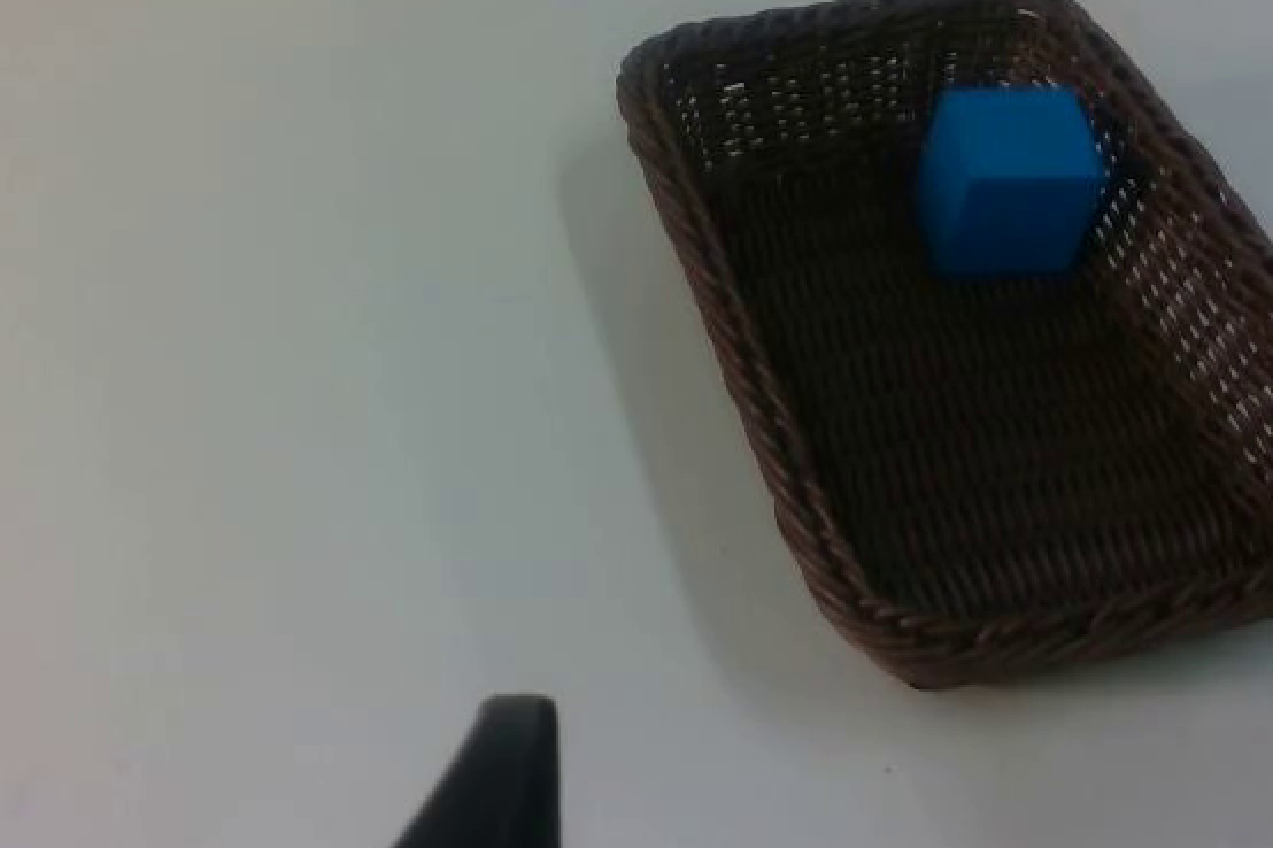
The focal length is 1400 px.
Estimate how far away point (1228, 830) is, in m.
0.41
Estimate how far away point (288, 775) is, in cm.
42.5
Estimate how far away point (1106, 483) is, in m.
0.48
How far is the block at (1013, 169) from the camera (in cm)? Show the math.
Real size ≈ 6.9 cm
Endpoints: (1013, 88), (1013, 274)
Apparent size = 274 - 88 = 186 px
Distance = focal length * real size / apparent size = 1400 * 6.9 / 186 = 51.9 cm
